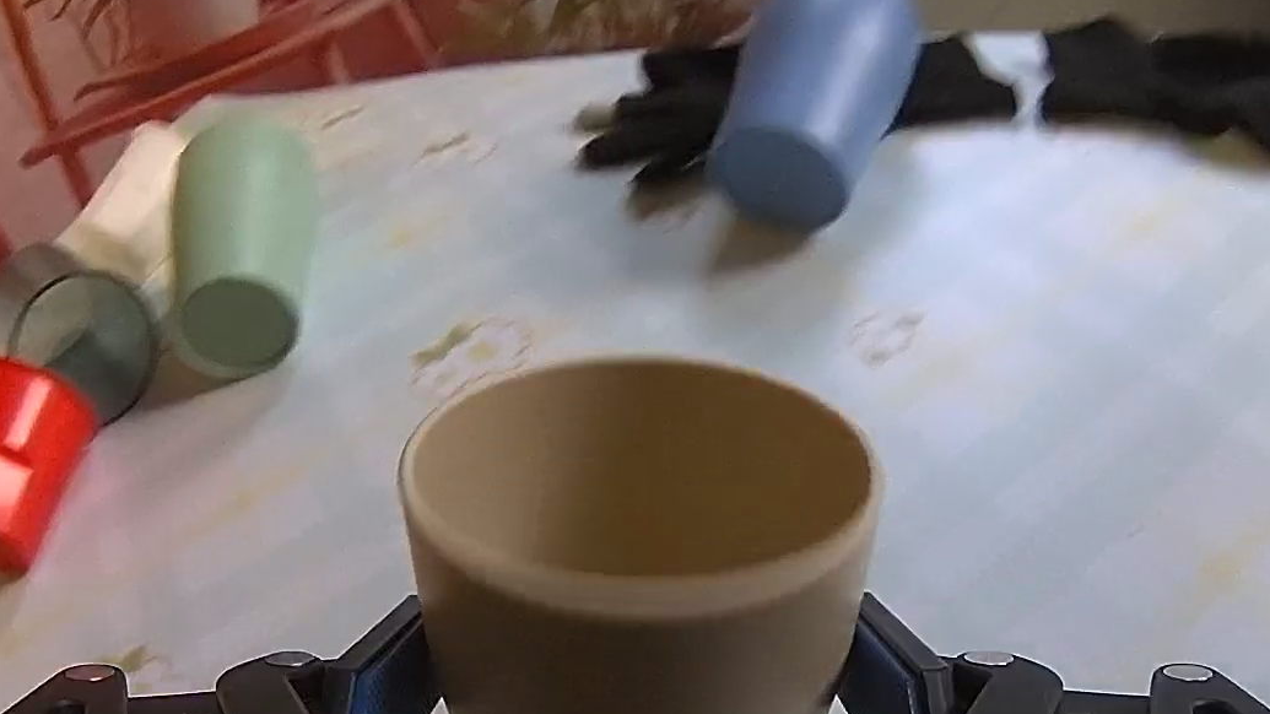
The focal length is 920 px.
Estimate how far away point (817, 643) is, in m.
0.100
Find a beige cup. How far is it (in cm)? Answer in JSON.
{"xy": [637, 542], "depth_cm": 14.3}
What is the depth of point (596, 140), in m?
0.403
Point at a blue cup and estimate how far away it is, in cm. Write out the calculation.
Location: (836, 38)
Edges: (738, 63), (893, 120)
Size in the image = sqrt((893 - 738)**2 + (120 - 63)**2) = 165 px
Physical size ~ 6.2 cm
Distance from the camera = focal length * physical size / size in the image = 920 * 6.2 / 165 = 34.6 cm
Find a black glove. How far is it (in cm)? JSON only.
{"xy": [1210, 84], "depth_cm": 33.2}
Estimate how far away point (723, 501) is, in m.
0.136
